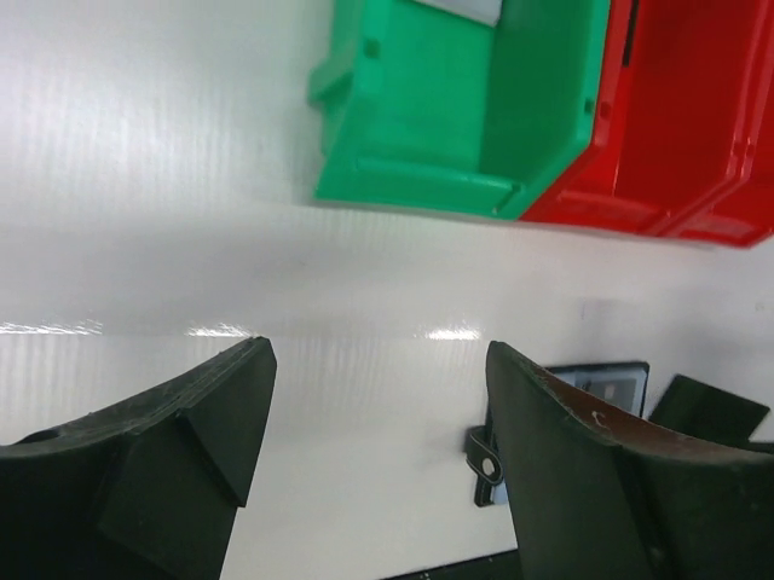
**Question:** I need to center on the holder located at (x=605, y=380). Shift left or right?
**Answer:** Right

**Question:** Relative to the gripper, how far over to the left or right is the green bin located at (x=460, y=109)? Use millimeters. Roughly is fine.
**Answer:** Right by 43 mm

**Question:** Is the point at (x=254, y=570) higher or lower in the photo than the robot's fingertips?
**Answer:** Lower

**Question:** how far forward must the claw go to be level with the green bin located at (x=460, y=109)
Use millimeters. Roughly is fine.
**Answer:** 183 mm

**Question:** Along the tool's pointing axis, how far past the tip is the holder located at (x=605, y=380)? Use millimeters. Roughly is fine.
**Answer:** 100 mm

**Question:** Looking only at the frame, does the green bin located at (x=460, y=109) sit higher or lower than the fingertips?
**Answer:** Higher

